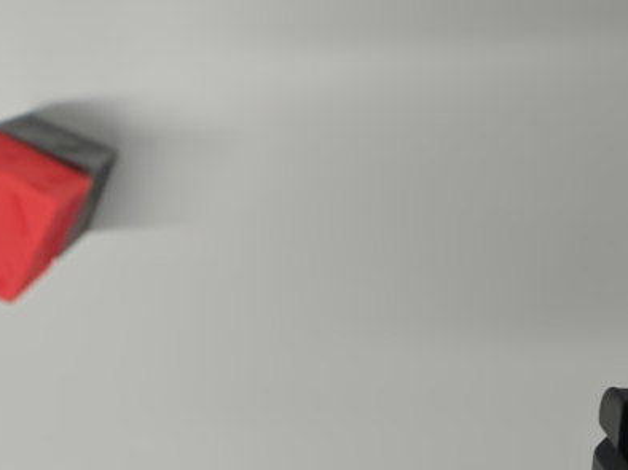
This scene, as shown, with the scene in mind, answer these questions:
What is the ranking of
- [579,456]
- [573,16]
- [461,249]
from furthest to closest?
[579,456] → [461,249] → [573,16]

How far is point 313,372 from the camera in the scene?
1.588 ft

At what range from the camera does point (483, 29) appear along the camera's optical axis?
43.5 centimetres

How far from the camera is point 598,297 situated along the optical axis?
1.549 feet

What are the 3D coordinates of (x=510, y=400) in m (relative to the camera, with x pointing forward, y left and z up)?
(0.488, -0.116, -0.098)

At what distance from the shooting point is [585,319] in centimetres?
47.5

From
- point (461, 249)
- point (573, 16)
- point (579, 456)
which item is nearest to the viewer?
point (573, 16)

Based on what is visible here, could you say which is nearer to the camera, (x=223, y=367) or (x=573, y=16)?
(x=573, y=16)

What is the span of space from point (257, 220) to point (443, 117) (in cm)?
12.0

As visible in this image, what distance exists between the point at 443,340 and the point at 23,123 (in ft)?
0.87

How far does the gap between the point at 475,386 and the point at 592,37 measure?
209mm

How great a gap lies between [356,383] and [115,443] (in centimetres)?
15.1

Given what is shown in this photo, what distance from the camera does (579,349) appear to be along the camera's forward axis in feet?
1.57

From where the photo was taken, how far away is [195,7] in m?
0.43

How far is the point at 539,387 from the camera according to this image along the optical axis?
48.6 centimetres

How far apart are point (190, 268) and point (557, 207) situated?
0.695 feet

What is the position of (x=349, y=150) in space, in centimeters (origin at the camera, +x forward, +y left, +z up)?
(45.1, -2.0, 4.7)

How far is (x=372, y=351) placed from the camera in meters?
0.48

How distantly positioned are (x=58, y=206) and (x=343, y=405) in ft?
0.72

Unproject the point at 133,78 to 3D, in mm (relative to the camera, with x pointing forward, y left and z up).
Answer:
(441, 100, 87)

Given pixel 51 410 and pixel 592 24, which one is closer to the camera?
pixel 592 24

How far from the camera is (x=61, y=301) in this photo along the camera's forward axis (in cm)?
47.3

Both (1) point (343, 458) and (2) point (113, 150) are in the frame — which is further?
(1) point (343, 458)
